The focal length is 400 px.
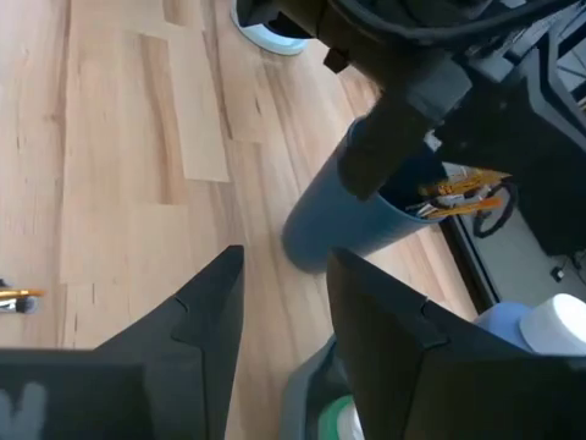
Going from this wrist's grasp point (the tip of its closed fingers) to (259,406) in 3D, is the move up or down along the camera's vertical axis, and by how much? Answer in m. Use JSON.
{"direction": "down", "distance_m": 0.107}

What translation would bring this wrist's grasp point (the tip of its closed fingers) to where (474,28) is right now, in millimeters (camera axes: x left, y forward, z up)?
(-74, 60, 97)

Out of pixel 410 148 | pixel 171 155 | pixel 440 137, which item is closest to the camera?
pixel 410 148

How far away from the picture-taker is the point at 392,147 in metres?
0.151

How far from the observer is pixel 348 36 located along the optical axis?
20.2 cm

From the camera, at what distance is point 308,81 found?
48.9 centimetres

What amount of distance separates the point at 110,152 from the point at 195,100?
109mm

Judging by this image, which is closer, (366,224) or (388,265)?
(366,224)

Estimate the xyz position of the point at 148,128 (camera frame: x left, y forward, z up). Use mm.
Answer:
(126, 336, 79)

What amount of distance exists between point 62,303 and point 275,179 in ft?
0.695

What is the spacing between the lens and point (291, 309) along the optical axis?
12.47 inches

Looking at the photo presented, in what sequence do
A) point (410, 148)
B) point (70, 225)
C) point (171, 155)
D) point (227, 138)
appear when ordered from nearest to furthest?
1. point (410, 148)
2. point (70, 225)
3. point (171, 155)
4. point (227, 138)

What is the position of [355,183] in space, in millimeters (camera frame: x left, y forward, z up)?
(-25, 168, 15)

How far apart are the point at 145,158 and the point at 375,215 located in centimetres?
19.2

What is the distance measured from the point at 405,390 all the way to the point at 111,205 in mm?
269

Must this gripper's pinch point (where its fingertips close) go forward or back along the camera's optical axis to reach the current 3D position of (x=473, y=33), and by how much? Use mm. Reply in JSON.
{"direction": "forward", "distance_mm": 61}

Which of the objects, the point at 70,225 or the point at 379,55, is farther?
the point at 70,225

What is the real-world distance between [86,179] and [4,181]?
53mm

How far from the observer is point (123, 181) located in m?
0.300

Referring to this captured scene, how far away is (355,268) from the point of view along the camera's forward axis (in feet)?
0.311

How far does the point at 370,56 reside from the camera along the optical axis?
201mm

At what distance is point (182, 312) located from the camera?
0.069 meters

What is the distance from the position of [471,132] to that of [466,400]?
174mm

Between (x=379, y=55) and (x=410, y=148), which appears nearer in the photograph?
(x=410, y=148)

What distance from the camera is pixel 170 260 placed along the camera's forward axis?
0.940 ft

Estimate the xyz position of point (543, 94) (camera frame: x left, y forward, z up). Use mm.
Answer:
(-120, 202, 60)

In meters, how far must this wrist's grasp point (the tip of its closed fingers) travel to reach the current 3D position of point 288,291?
0.219
